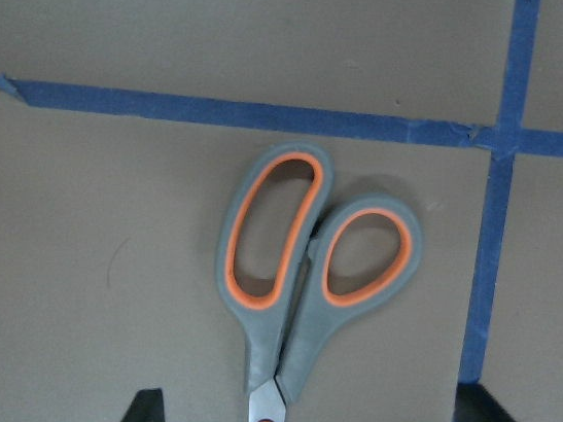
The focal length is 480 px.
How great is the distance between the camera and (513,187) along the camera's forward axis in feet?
0.65

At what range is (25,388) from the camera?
0.653ft

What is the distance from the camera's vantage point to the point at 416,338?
0.20m

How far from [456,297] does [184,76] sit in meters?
0.14

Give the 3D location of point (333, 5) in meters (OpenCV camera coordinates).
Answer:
(0.020, -0.079, 0.187)

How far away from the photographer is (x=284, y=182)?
0.19 meters

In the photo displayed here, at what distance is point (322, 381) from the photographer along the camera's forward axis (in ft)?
0.67

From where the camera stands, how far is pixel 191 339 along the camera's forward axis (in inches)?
7.87

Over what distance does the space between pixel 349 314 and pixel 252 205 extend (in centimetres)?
5.9

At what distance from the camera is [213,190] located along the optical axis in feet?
0.63

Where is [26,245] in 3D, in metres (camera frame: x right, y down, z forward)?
(-0.104, 0.014, 0.193)

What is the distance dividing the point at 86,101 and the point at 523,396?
22.1 cm

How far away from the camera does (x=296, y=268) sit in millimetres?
192

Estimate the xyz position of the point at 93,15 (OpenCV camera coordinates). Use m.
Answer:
(-0.072, -0.075, 0.184)

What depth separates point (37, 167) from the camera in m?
0.19

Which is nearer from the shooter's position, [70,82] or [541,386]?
[70,82]

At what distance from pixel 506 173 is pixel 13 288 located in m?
0.21

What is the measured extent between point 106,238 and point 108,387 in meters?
0.07
